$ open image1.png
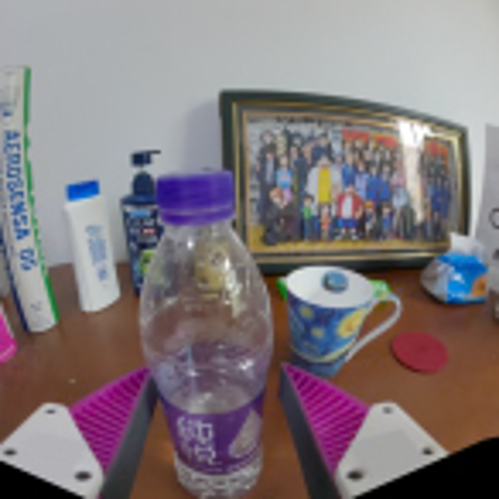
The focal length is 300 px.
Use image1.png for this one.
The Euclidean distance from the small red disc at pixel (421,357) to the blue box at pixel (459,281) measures 21.0 centimetres.
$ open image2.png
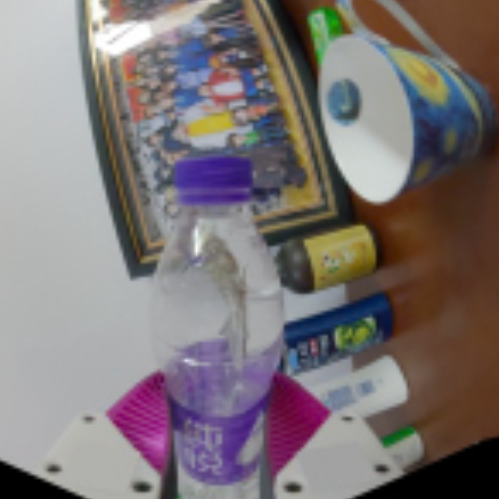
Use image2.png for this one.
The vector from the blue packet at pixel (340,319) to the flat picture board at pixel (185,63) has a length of 42.4 centimetres.
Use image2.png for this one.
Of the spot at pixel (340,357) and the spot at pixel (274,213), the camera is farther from the spot at pixel (274,213).
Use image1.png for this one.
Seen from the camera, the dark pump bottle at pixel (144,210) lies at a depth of 41.9 centimetres.
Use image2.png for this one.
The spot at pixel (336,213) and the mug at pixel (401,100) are 30.5 centimetres apart.
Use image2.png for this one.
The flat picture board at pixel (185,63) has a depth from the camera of 38.3 centimetres.
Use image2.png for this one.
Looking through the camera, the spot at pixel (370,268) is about 35.3 centimetres away.
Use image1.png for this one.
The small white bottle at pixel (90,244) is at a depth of 39.3 centimetres.
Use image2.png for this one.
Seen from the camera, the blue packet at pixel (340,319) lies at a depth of 35.5 centimetres.
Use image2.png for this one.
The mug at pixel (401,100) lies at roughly 10.5 centimetres from the camera.
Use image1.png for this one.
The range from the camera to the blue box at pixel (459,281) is 43.9 centimetres.
